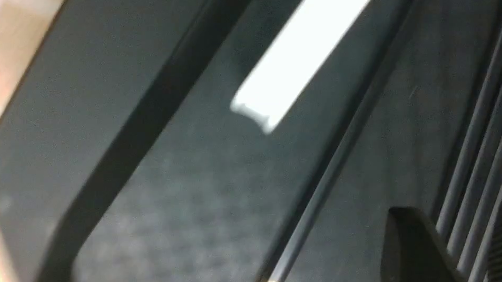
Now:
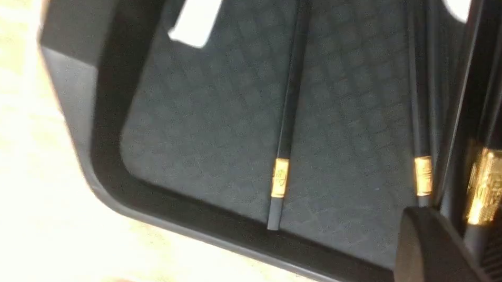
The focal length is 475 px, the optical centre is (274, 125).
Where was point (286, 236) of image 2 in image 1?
out of view
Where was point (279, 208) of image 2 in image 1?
out of view
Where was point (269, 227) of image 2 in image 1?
out of view
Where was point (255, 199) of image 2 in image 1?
out of view
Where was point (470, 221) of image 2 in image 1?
moved
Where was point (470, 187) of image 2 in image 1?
moved
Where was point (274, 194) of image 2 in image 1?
out of view
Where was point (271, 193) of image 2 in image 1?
out of view
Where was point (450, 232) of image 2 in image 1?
on the gripper
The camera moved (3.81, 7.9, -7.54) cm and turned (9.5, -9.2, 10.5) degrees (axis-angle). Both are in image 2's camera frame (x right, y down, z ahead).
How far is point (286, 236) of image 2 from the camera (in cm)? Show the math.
Same point in image 1: out of view, so can't triangulate
Depth by eye ~ 25.1 cm
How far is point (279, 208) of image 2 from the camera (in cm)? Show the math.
Same point in image 1: out of view, so can't triangulate
Depth by eye ~ 24.8 cm
